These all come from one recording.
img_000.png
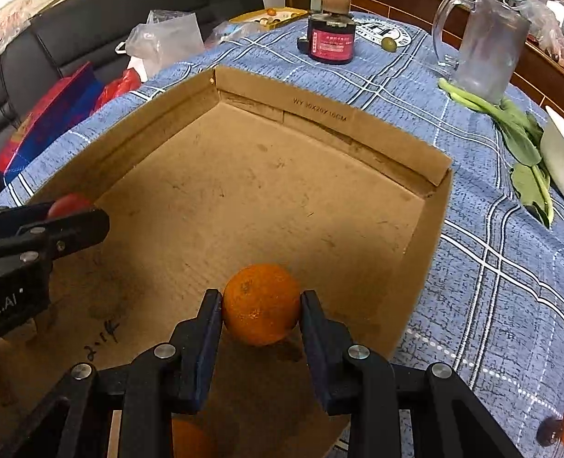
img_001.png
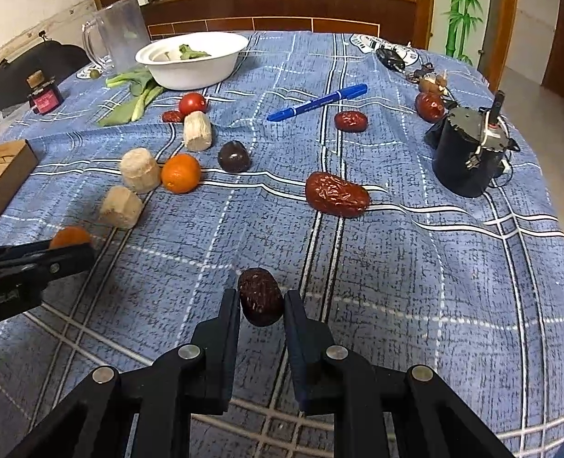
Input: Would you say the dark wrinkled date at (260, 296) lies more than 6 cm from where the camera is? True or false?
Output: True
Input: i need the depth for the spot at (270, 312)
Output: Maybe 11.6 cm.
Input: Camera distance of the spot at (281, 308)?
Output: It's about 11.8 cm away.
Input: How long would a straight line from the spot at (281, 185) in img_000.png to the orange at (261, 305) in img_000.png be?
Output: The distance is about 9.6 cm.
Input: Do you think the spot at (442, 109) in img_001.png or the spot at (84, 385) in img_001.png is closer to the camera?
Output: The spot at (84, 385) in img_001.png, by the look of it.
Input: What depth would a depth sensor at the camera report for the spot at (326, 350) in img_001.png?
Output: Its depth is about 7.7 cm.
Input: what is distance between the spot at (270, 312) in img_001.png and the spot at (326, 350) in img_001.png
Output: Straight line: 4.3 cm.
